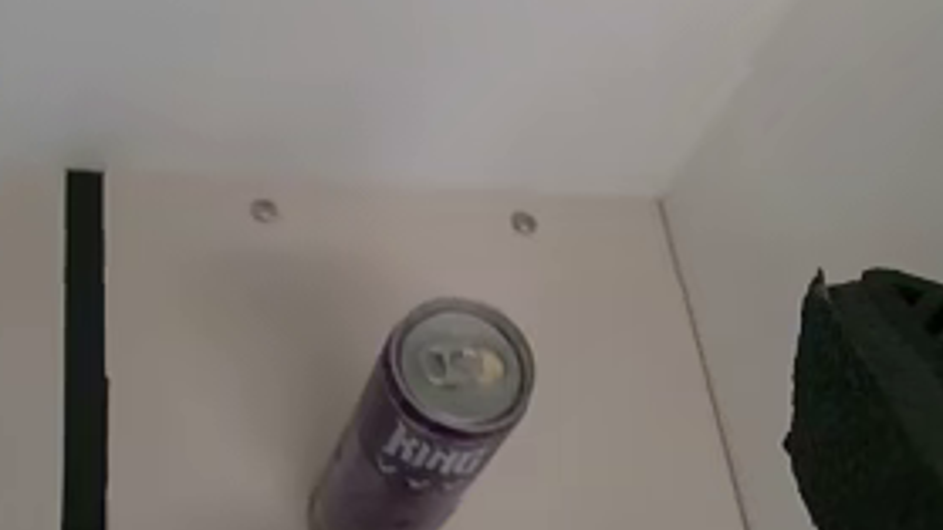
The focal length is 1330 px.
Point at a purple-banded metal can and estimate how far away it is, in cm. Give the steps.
Position in the image: (447, 396)
Opposite edges: (355, 408), (482, 472)
Size in the image = √((482 - 355)² + (472 - 408)²) = 142 px
True size ≈ 5.2 cm
Distance = focal length · true size / size in the image = 1330 · 5.2 / 142 = 48.7 cm
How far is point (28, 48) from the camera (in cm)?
58.9
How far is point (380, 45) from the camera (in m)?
0.619
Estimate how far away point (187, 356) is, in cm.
62.0
